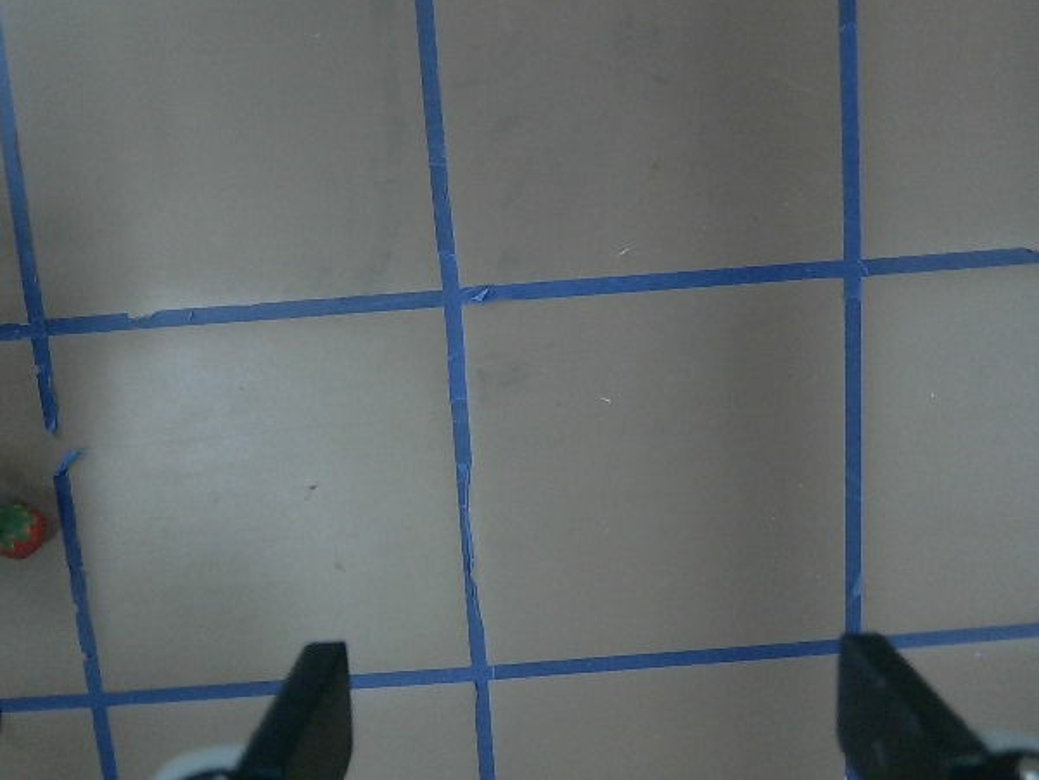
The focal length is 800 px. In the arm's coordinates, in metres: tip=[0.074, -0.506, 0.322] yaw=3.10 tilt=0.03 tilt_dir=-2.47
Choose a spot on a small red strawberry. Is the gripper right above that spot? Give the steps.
Small red strawberry: at (16, 528)
Going straight down, the gripper lands at: (543, 417)
Error right in the image ≈ -0.309 m
Error up in the image ≈ -0.053 m
Image right, in the arm's axes = (cos(yaw), sin(yaw)) = (cos(3.10), sin(3.10)) = (-0.999, 0.042)
Image up, in the arm's axes = (-sin(yaw), cos(yaw)) = (-0.042, -0.999)
Move = error right * image right + error up * image up = -0.309 * (-0.999, 0.042) + (-0.053) * (-0.042, -0.999) = (0.311, 0.040) m
New position = tip + move = (0.074, -0.506) + (0.311, 0.040) = (0.385, -0.466) m
Distance to move = sqrt(0.311^2 + 0.040^2) = 0.314 m
Lined up (within 0.02 m)? 0.314 >= 0.02, so no
